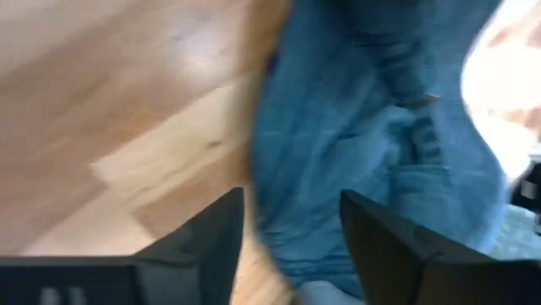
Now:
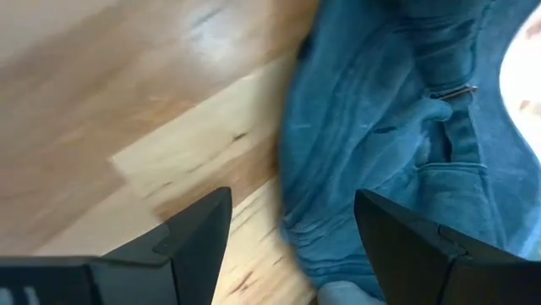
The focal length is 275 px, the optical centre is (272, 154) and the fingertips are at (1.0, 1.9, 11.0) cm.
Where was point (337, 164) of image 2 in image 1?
[306, 168]
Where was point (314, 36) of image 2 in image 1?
[279, 54]
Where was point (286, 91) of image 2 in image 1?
[257, 102]
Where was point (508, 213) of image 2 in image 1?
[470, 211]
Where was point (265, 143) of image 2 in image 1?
[238, 150]
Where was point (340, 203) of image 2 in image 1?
[312, 204]
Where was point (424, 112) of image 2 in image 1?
[388, 119]
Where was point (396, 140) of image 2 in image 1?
[363, 145]
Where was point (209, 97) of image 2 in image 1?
[185, 108]
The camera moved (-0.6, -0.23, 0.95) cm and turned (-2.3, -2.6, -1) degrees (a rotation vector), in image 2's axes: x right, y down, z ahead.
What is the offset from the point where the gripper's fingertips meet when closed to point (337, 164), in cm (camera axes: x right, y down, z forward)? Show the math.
Same point in image 1: (306, 168)
Lens distortion: small, but the point shifts too little to triangulate reliably
Depth by eye ~ 12.2 cm
Right of the camera = (x - centre x) * depth / focal length = (337 - 272) * 12.2 / 275 = 2.9 cm
Down from the camera = (y - centre y) * depth / focal length = (164 - 154) * 12.2 / 275 = 0.4 cm
Offset = (right, down, depth) - fingertips = (2.9, 0.4, 12.2) - (1.0, 1.9, 11.0) = (1.9, -1.5, 1.2) cm
Between the fingers? no
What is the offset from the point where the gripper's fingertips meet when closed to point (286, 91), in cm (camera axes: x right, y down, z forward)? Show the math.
Same point in image 1: (257, 102)
Lens distortion: small
With the camera's turn undone = (257, 102) rotated by (2.3, 2.6, 1) degrees = (270, 90)
Parallax in x = 270 - 286 = -16 px
Pixels from centre = 270 - 272 = -2 px
Depth = (focal length * move right - pixels from centre * move ahead) / parallax = (275 * (-0.6) - (-2) * 0.95) / (-16) = (-165 - (-1.9)) / (-16) = -163.1 / (-16) = 10.2 cm
Right of the camera = (x - centre x) * depth / focal length = (286 - 272) * 10.2 / 275 = 0.5 cm
Down from the camera = (y - centre y) * depth / focal length = (91 - 154) * 10.2 / 275 = -2.3 cm
Offset = (right, down, depth) - fingertips = (0.5, -2.3, 10.2) - (1.0, 1.9, 11.0) = (-0.5, -4.2, -0.8) cm
Between the fingers? no
